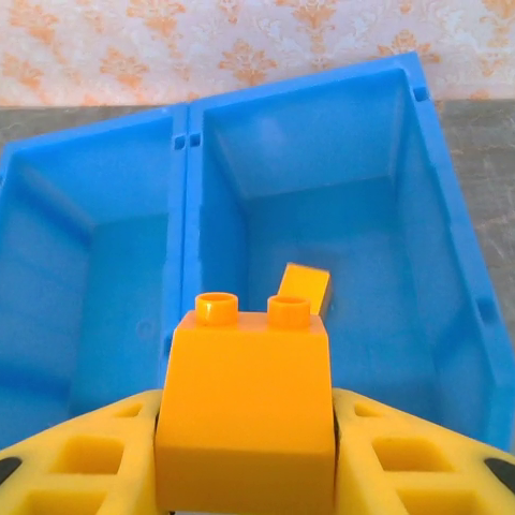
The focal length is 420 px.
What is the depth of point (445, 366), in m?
0.251
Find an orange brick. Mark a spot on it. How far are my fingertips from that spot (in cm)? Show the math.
Where the fingertips would meet: at (251, 411), depth: about 9.3 cm
Orange brick: at (244, 406), depth: about 7.7 cm
Forward = object depth - fingertip depth = 7.7 - 9.3 = -1.6 cm
Right of the fingertips: about -0.1 cm
Down from the fingertips: about -0.7 cm
Straight-line distance = sqrt(forward^2 + right^2 + down^2) = sqrt((-1.6)^2 + (-0.1)^2 + (-0.7)^2) = 1.7 cm
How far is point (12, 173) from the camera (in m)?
0.312
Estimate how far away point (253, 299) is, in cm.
33.4
